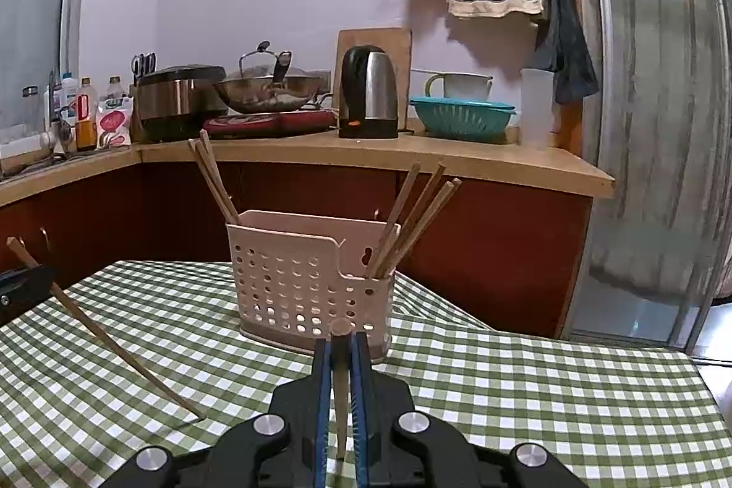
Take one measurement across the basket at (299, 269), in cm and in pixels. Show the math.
Real size ~ 15.7 cm
Edge pixels: (302, 351), (314, 216)
Apparent size = sqrt((314 - 302)**2 + (351 - 216)**2) = 136 px
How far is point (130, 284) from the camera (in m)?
0.59
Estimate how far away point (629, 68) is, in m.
1.01
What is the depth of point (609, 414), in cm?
29.9
